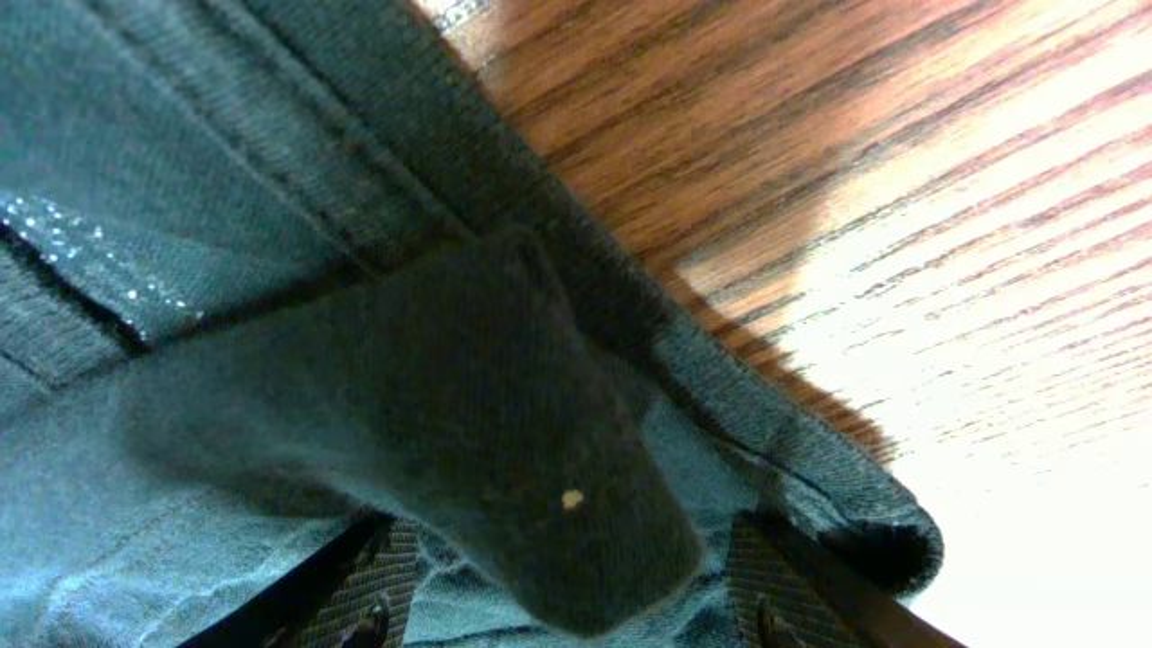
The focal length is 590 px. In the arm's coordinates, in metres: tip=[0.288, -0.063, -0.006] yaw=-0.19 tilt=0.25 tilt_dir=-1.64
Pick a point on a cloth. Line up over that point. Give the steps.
Cloth: pixel (265, 144)
Where the gripper would land: (569, 536)
Error right in the picture ≈ -0.029 m
Error up in the picture ≈ 0.065 m
Picture right, in the arm's axes = (cos(yaw), sin(yaw)) = (cos(-0.19), sin(-0.19)) = (0.982, -0.189)
Picture up, in the arm's axes = (-sin(yaw), cos(yaw)) = (0.189, 0.982)
Move = error right · picture right + error up · picture up = -0.029 · (0.982, -0.189) + 0.065 · (0.189, 0.982) = (-0.016, 0.069) m
New position = tip + move = (0.288, -0.063) + (-0.016, 0.069) = (0.272, 0.006) m
Distance to move = √((-0.016)² + 0.069²) = 0.071 m
Lined up already (within 0.02 m)? 0.071 ≥ 0.02, so no
